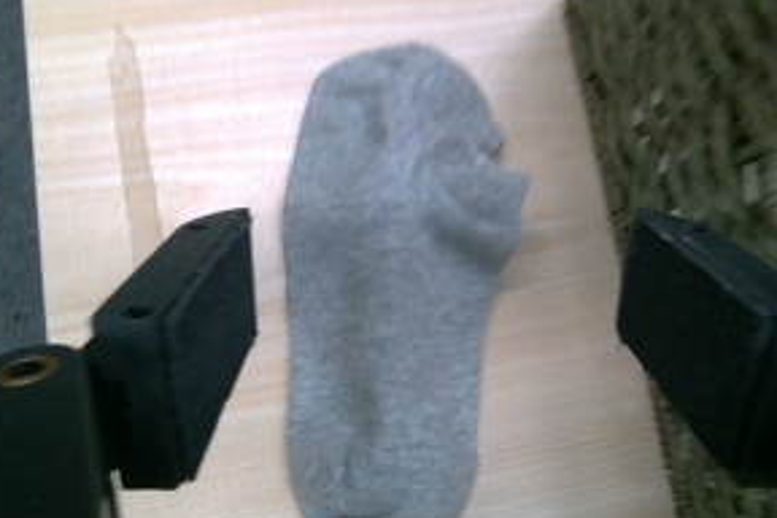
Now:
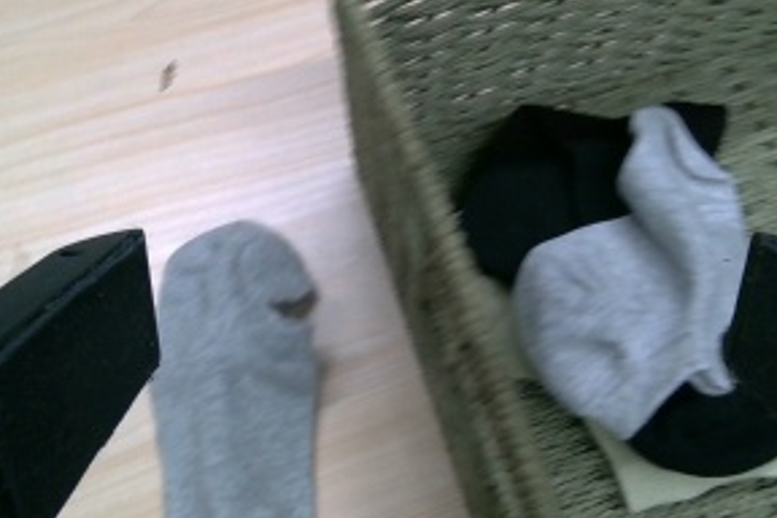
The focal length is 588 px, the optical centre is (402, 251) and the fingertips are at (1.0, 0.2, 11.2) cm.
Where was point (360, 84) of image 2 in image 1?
out of view
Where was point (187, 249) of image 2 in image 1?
[349, 65]
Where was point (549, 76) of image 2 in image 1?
out of view
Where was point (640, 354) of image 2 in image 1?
out of view
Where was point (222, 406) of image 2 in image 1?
[397, 265]
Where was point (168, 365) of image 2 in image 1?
[318, 207]
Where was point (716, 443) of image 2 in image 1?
out of view
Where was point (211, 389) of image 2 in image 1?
[383, 242]
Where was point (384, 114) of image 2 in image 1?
out of view
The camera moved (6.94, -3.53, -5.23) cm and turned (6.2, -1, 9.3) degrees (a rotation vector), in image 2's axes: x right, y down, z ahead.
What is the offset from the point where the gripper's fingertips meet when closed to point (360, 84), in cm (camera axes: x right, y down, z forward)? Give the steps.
In image 1: out of view, so can't triangulate
Depth ~ 17.4 cm
Right of the camera = (x - centre x) * depth / focal length = (360 - 402) * 17.4 / 588 = -1.2 cm
Down from the camera = (y - centre y) * depth / focal length = (84 - 251) * 17.4 / 588 = -4.9 cm
From the fingertips = (right, down, depth) - fingertips = (-1.2, -4.9, 17.4) - (1.0, 0.2, 11.2) = (-2.2, -5.1, 6.2) cm
Would closing now pinch that exact spot? no
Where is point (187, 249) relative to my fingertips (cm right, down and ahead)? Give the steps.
In image 1: (349, 65)
Lens distortion: small
With the camera's turn undone = (349, 65) rotated by (-6.2, 1, -9.3) degrees = (337, 143)
Parallax in x = 337 - 187 = 150 px
Pixels from centre = 337 - 402 = -65 px
Depth = (focal length * move right - pixels from centre * move ahead) / parallax = (588 * 6.94 - (-65) * (-5.23)) / 150 = (4080.72 - 339.95) / 150 = 3740.77 / 150 = 24.9 cm
Right of the camera = (x - centre x) * depth / focal length = (187 - 402) * 24.9 / 588 = -9.1 cm
Down from the camera = (y - centre y) * depth / focal length = (249 - 251) * 24.9 / 588 = -0.1 cm
From the fingertips = (right, down, depth) - fingertips = (-9.1, -0.1, 24.9) - (1.0, 0.2, 11.2) = (-10.1, -0.3, 13.7) cm
Would closing now pinch that exact spot? no
